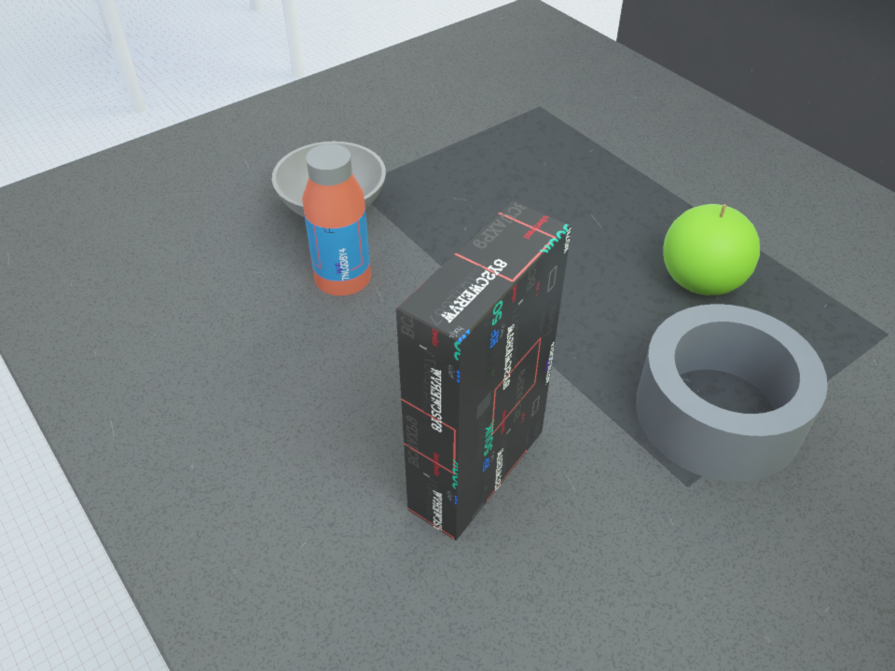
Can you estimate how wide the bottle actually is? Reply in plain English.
It measures about 0.042 meters.
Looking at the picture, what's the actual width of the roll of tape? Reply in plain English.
Best guess: 0.102 meters.
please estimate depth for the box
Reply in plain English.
It's about 0.392 meters away.
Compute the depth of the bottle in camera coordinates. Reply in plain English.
0.576 meters, roughly.
